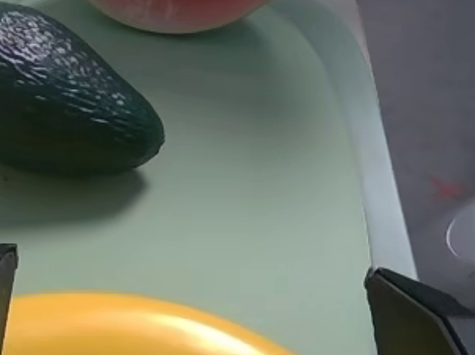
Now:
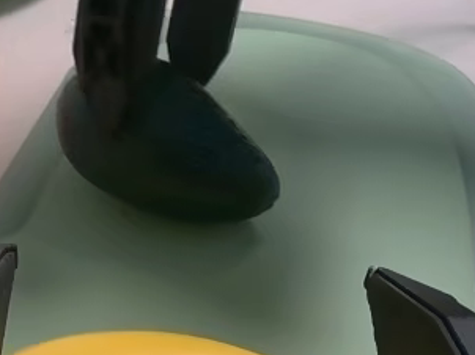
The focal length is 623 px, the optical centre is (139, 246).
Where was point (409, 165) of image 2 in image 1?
[286, 103]
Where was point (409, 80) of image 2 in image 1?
[277, 22]
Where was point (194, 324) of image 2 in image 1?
[90, 282]
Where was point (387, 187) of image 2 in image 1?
[267, 126]
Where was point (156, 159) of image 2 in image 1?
[31, 112]
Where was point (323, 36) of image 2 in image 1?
out of view
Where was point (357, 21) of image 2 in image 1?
out of view
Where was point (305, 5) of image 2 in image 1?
out of view
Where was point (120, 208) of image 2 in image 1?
out of view
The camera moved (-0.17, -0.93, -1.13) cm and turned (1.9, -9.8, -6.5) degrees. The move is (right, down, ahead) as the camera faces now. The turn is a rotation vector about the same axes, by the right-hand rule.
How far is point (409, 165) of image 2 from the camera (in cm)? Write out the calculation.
Same point in image 1: (286, 103)
Lens distortion: small
Corrected for the turn = (286, 103) rotated by (-1.9, 9.8, 6.5) degrees = (418, 141)
Shift in y = 141 - 165 = -24 px
Pixels from centre = 141 - 246 = -105 px
Depth = (focal length * move down - pixels from centre * move ahead) / shift = (623 * (-0.93) - (-105) * (-1.13)) / (-24) = (-579.39 - 118.65) / (-24) = -698.04 / (-24) = 29.1 cm
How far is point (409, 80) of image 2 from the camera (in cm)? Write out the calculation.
Same point in image 1: (277, 22)
Lens distortion: small
Corrected for the turn = (277, 22) rotated by (-1.9, 9.8, 6.5) degrees = (417, 57)
Shift in y = 57 - 80 = -23 px
Pixels from centre = 57 - 246 = -189 px
Depth = (focal length * move down - pixels from centre * move ahead) / shift = (623 * (-0.93) - (-189) * (-1.13)) / (-23) = (-579.39 - 213.57) / (-23) = -792.96 / (-23) = 34.5 cm
